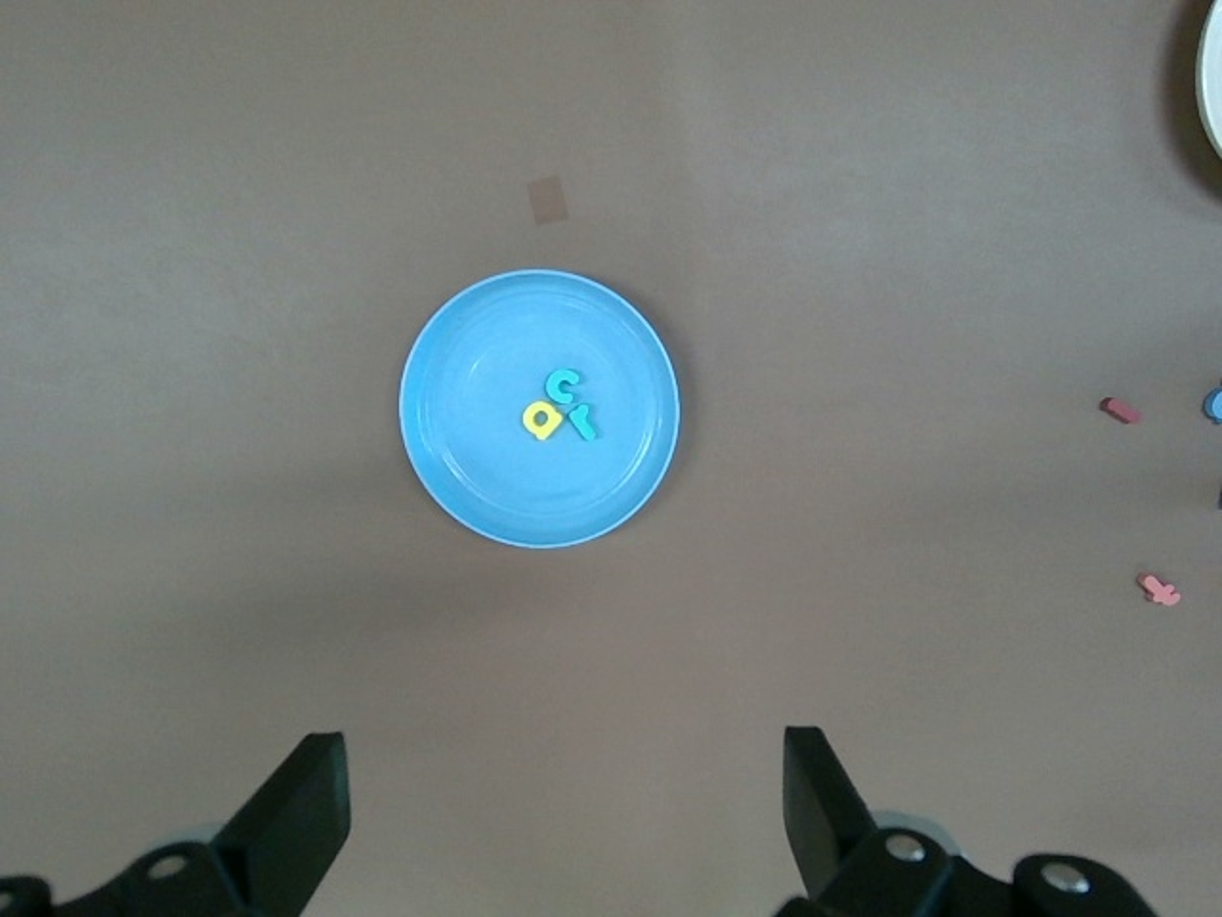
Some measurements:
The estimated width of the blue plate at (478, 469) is 19.8 cm.
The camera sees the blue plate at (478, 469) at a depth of 55.0 cm.
